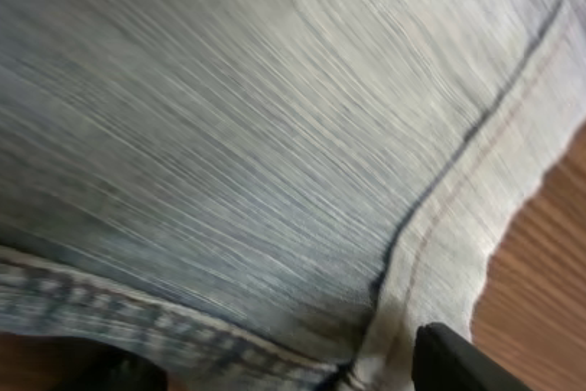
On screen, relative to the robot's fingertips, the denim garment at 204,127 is higher.
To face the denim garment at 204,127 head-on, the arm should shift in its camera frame up.
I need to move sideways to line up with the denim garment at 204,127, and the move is 16 mm left.
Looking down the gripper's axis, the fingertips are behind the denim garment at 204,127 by 14 mm.
